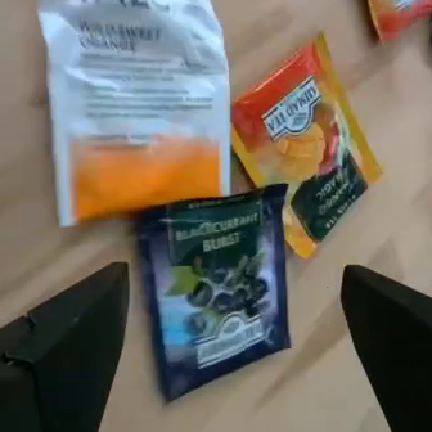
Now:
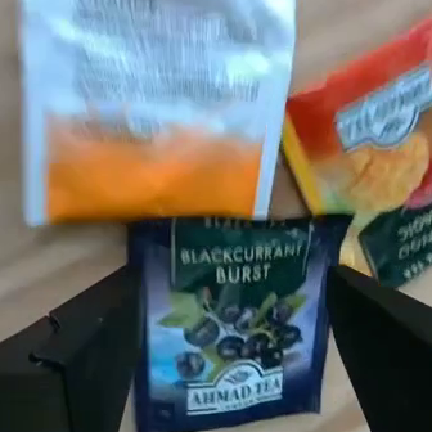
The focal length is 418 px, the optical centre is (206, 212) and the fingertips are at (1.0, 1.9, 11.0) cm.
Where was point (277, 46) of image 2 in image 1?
[217, 72]
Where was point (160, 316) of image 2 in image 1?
[166, 288]
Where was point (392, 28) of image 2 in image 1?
[284, 54]
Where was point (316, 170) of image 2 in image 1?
[255, 156]
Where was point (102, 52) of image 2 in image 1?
[103, 87]
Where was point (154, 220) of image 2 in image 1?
[154, 209]
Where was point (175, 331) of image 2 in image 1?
[179, 298]
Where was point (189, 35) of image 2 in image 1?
[160, 68]
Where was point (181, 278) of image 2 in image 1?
[178, 253]
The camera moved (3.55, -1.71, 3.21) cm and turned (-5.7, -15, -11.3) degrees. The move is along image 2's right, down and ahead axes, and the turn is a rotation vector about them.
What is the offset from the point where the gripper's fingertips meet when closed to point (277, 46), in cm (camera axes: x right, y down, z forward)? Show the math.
In image 1: (217, 72)
Lens distortion: small
Without the rotation = (217, 72) rotated by (5.7, 15, 11.3) degrees = (367, 32)
Shift in x = 367 - 277 = 90 px
Pixels from centre = 367 - 206 = 161 px
Depth = (focal length * move right - pixels from centre * move ahead) / shift = (418 * 3.55 - 161 * 3.21) / 90 = (1483.9 - 516.81) / 90 = 967.09 / 90 = 10.7 cm
Right of the camera = (x - centre x) * depth / focal length = (277 - 206) * 10.7 / 418 = 1.8 cm
Down from the camera = (y - centre y) * depth / focal length = (46 - 212) * 10.7 / 418 = -4.2 cm
From the fingertips = (right, down, depth) - fingertips = (1.8, -4.2, 10.7) - (1.0, 1.9, 11.0) = (0.8, -6.1, -0.3) cm
Is that point where the fingertips would close? no
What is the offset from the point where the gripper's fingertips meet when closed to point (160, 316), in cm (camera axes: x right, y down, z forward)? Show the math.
In image 1: (166, 288)
Lens distortion: small
Without the rotation = (166, 288) rotated by (5.7, 15, 11.3) degrees = (265, 248)
Shift in x = 265 - 160 = 105 px
Pixels from centre = 265 - 206 = 59 px
Depth = (focal length * move right - pixels from centre * move ahead) / shift = (418 * 3.55 - 59 * 3.21) / 105 = (1483.9 - 189.39) / 105 = 1294.51 / 105 = 12.3 cm
Right of the camera = (x - centre x) * depth / focal length = (160 - 206) * 12.3 / 418 = -1.4 cm
Down from the camera = (y - centre y) * depth / focal length = (316 - 212) * 12.3 / 418 = 3.1 cm
From the fingertips = (right, down, depth) - fingertips = (-1.4, 3.1, 12.3) - (1.0, 1.9, 11.0) = (-2.4, 1.2, 1.3) cm
Is that point where the fingertips would close? maybe
